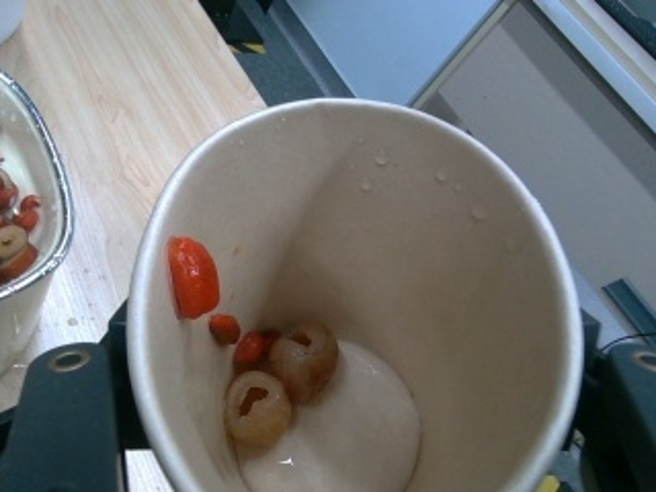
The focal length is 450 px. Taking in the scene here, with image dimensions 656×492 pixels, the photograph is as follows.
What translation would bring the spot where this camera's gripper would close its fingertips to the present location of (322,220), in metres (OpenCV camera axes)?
(-0.002, -0.014, 0.020)

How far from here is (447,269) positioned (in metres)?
0.116

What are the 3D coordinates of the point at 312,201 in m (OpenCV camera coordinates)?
(-0.005, -0.012, 0.126)

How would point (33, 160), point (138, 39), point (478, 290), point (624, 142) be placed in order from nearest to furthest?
1. point (478, 290)
2. point (33, 160)
3. point (138, 39)
4. point (624, 142)

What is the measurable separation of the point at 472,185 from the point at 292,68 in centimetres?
174.9

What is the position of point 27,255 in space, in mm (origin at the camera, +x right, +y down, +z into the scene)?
(-131, 4, 183)

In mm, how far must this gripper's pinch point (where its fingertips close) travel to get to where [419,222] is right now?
27

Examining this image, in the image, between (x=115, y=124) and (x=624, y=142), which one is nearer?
(x=115, y=124)

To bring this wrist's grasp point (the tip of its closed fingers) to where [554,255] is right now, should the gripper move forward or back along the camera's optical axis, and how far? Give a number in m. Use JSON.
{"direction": "back", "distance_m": 0.032}

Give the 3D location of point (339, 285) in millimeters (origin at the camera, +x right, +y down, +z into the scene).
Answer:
(4, 14, 156)

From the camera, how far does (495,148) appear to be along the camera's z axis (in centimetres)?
142.4

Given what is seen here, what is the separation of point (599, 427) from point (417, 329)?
0.235ft

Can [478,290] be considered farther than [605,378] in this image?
Yes

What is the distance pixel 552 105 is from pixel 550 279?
140.2 cm

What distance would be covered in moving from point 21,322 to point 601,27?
4.842ft

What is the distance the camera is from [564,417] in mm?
67

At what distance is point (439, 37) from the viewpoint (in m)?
1.417

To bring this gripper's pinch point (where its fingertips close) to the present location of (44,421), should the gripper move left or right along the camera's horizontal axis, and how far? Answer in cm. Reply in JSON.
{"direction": "left", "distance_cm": 3.6}

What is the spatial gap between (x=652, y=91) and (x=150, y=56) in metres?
1.217

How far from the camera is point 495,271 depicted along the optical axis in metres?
0.095

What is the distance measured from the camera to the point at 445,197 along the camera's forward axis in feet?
0.343

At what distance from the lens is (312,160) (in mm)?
111

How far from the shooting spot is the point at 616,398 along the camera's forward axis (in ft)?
0.214

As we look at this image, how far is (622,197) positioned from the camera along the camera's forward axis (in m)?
1.235

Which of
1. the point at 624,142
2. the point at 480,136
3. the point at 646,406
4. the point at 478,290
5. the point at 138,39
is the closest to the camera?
the point at 646,406

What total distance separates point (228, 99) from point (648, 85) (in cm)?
115.0

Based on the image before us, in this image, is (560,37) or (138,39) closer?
(138,39)
